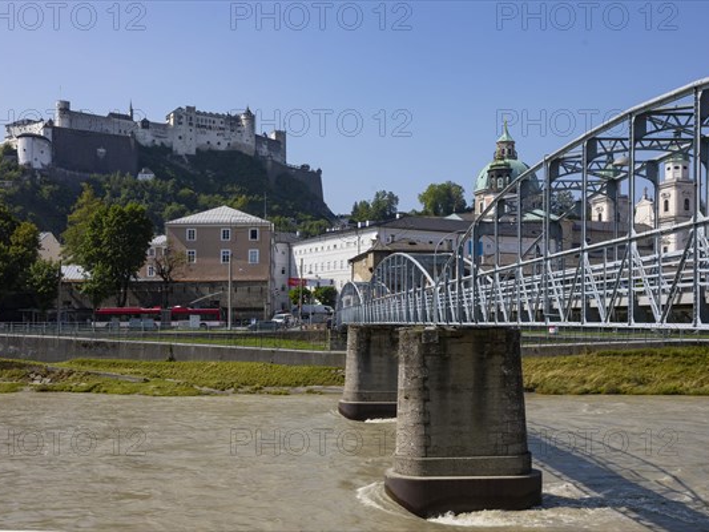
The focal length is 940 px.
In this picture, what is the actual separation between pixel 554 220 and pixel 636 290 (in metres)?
5.45

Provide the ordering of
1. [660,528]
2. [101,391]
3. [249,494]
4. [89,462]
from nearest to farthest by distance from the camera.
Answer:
1. [660,528]
2. [249,494]
3. [89,462]
4. [101,391]

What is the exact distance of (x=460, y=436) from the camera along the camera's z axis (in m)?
19.7

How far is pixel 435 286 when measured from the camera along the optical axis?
25830mm

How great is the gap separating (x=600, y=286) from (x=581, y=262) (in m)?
3.51

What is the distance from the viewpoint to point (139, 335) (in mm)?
63720

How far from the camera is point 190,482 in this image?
865 inches

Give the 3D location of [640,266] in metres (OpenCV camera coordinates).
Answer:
(4.26, 0.01, 13.93)

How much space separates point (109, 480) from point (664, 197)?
30321 mm

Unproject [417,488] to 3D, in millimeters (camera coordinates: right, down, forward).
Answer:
(1284, 4576, 19211)

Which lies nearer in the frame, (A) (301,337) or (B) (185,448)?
(B) (185,448)

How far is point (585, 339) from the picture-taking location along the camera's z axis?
5457 cm

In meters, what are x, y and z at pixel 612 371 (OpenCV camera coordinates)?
(13.32, 5.46, 48.23)

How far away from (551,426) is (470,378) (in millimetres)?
12936

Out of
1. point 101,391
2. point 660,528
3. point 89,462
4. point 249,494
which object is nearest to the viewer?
point 660,528

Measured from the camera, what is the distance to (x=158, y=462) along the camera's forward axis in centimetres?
2464

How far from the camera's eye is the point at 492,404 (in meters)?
19.9

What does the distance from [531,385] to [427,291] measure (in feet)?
56.3

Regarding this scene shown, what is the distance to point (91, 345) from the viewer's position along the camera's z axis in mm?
62238

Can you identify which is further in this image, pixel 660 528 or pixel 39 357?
pixel 39 357

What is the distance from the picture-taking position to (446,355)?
20238 mm

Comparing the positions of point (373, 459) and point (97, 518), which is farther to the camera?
point (373, 459)

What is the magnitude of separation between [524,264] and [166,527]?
332 inches
